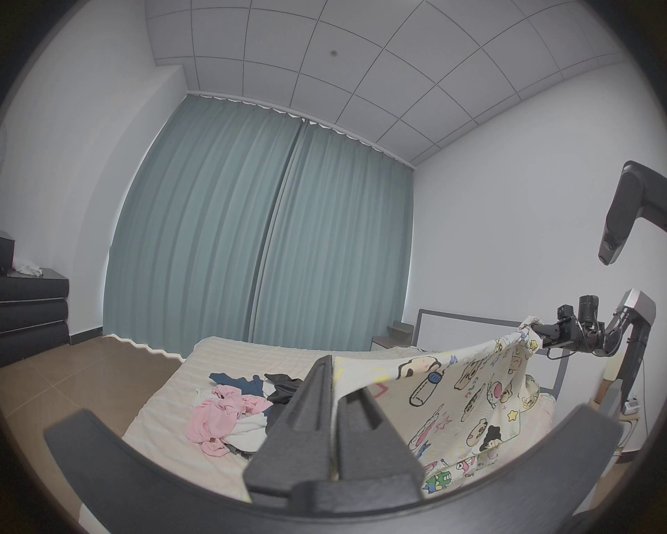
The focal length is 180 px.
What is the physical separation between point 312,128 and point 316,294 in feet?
6.500

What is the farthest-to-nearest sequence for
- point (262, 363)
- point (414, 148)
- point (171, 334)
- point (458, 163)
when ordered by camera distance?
point (414, 148) > point (458, 163) > point (171, 334) > point (262, 363)

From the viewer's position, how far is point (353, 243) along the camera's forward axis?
1.942 metres

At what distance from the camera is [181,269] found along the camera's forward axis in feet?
4.315

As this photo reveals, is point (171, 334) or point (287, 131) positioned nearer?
point (171, 334)

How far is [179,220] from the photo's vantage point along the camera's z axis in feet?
4.328

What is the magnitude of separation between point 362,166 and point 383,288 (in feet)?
5.021

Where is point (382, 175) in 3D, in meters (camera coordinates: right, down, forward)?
(0.660, -1.220, 2.190)

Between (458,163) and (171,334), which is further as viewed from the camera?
(458,163)

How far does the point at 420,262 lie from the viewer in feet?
6.753

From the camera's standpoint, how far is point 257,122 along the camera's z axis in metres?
1.629

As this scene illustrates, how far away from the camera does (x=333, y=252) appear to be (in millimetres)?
1849

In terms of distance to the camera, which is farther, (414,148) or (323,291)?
(414,148)

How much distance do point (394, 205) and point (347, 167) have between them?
0.781m

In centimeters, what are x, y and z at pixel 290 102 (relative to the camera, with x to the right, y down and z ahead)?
(-49.8, -194.3, 163.9)

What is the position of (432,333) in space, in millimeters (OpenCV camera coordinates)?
(1022, 688, 1637)

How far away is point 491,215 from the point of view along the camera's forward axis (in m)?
1.267

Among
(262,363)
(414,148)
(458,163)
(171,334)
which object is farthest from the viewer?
(414,148)

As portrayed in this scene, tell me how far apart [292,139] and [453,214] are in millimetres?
1982

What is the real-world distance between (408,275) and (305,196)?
155.7 centimetres

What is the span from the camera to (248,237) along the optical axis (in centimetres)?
155.0

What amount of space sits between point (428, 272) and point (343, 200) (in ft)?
4.141

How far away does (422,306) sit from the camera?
6.180ft
